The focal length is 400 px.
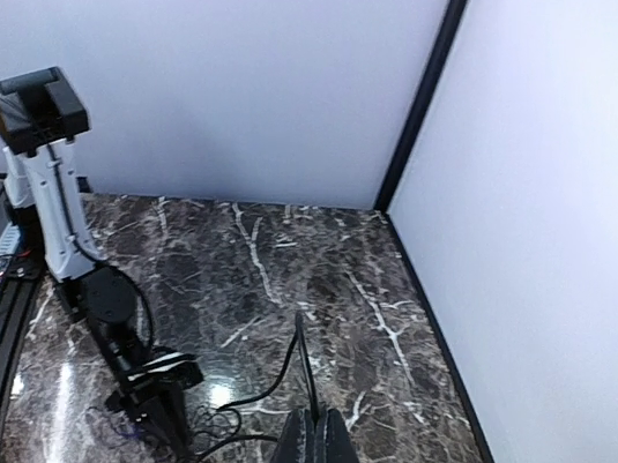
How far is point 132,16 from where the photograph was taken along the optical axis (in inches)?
23.84

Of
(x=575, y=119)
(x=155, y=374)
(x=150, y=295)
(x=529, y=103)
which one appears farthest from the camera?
(x=150, y=295)

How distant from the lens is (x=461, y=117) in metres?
0.701

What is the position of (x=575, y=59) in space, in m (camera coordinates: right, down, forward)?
(0.372, -0.238, 0.429)

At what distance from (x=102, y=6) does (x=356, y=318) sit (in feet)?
2.427

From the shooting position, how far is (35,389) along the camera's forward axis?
441 mm

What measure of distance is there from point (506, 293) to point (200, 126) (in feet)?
2.168

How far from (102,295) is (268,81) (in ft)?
1.747

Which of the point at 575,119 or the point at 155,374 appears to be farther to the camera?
the point at 575,119

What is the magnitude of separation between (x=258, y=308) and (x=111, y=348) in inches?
11.10

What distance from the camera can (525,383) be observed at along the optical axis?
0.500 meters

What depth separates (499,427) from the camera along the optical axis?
0.533 meters

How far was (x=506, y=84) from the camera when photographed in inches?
22.53

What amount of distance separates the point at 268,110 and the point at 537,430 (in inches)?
29.75

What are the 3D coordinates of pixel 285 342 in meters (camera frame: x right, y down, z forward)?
(-0.037, 0.178, 0.619)

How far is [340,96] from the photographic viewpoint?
79.7cm

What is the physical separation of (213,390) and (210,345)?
0.078 m

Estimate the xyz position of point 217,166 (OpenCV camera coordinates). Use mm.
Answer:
(-203, -143, 858)

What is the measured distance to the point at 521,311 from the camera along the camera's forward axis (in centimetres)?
52.8

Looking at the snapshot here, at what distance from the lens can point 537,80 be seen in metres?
0.505

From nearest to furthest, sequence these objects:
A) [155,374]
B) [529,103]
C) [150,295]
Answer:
[155,374]
[529,103]
[150,295]

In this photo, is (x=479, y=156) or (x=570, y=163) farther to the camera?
(x=479, y=156)

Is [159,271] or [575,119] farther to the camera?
[159,271]
